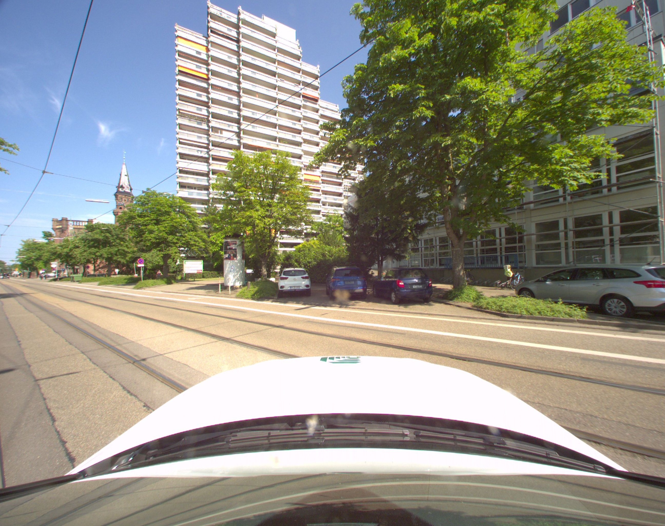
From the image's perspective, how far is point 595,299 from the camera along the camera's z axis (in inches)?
288

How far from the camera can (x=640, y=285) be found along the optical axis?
640cm

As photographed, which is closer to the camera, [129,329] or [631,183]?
[129,329]

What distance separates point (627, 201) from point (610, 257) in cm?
286

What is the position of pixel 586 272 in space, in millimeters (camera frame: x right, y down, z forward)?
(8845, 394, 8810)

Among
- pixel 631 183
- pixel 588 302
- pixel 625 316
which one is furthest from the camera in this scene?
pixel 631 183

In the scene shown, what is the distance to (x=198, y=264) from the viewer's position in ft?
130

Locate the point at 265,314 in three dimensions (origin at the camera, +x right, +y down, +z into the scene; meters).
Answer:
(-2.39, 1.76, 8.34)

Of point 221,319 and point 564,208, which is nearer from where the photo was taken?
point 221,319

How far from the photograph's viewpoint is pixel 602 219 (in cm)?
1335

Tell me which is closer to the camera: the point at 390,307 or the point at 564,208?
the point at 390,307

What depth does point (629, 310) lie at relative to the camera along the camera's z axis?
6.56m

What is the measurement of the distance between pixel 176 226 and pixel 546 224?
3313 centimetres

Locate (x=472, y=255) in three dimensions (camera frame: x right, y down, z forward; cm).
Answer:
(1085, -45, 1990)

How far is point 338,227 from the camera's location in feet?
174

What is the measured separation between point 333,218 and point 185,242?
32.1 meters

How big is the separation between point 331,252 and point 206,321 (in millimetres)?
16509

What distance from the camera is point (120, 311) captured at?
9392 millimetres

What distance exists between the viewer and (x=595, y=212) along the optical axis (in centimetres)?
1361

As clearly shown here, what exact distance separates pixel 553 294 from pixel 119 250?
198ft

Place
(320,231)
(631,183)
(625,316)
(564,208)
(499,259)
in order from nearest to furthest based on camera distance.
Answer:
(625,316) → (631,183) → (564,208) → (499,259) → (320,231)

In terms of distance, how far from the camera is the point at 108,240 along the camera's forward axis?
43335mm

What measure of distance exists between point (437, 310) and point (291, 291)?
829cm
